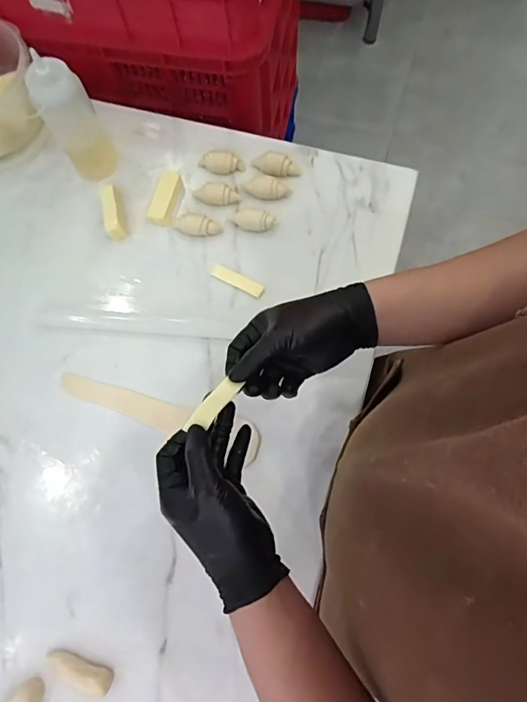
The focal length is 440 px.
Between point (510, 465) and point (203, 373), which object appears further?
point (203, 373)

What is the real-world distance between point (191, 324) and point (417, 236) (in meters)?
1.279

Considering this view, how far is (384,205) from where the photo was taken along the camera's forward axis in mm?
654

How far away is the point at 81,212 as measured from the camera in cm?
66.1

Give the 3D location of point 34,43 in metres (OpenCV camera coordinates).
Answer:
(-0.363, -0.488, 0.703)

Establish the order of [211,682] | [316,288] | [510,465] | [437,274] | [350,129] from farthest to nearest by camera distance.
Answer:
[350,129] → [316,288] → [211,682] → [437,274] → [510,465]

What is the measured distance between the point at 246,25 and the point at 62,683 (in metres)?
0.870

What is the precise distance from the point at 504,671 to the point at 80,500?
498 mm

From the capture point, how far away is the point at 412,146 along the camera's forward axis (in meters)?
1.918

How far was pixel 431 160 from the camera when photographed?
1.878 m

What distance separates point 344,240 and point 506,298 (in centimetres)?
29.7

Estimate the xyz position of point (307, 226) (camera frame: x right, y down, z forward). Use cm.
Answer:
(6.3, -17.9, 63.9)

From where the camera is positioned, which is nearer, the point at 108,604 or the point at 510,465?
the point at 510,465

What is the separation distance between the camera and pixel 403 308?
15.96 inches

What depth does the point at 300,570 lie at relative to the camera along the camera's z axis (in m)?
0.498

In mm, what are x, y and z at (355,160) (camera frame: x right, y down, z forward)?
(140, -292, 679)

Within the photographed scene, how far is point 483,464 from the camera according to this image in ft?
0.629

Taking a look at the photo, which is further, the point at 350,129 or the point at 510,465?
the point at 350,129

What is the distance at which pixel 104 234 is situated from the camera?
2.126ft

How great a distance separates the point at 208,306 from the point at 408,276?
28.8 cm

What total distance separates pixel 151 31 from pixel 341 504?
705 mm

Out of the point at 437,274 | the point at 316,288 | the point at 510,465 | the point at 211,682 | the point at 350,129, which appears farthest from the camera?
the point at 350,129

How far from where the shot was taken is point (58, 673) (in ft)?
1.625
